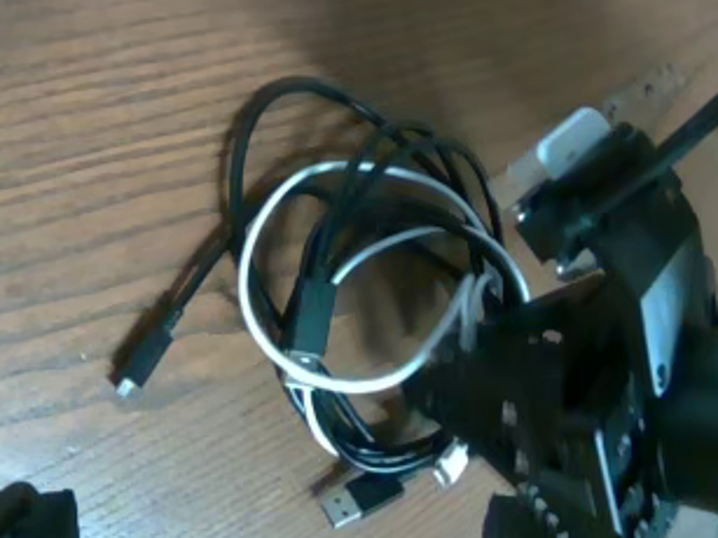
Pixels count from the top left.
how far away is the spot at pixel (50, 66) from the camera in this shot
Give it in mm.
242 mm
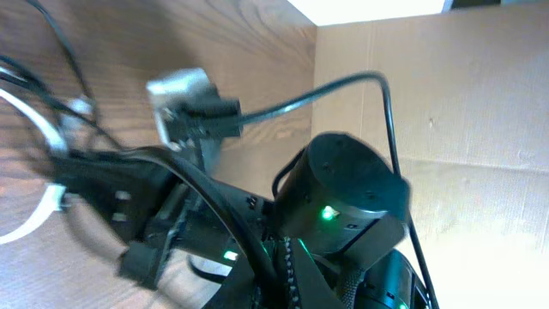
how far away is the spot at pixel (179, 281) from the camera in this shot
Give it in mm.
453 mm
